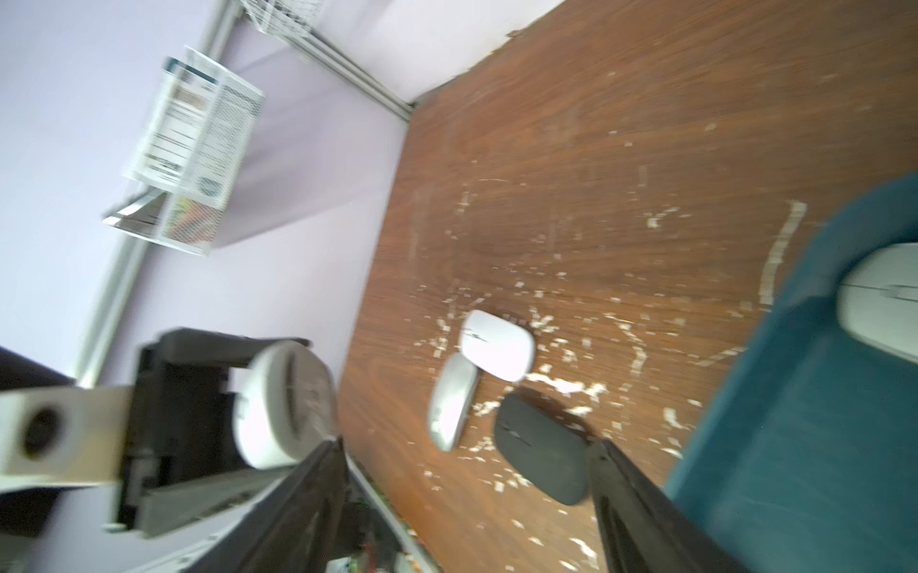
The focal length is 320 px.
The flat white mouse seen at (497, 345) sits 257 mm from the gripper's fingertips.
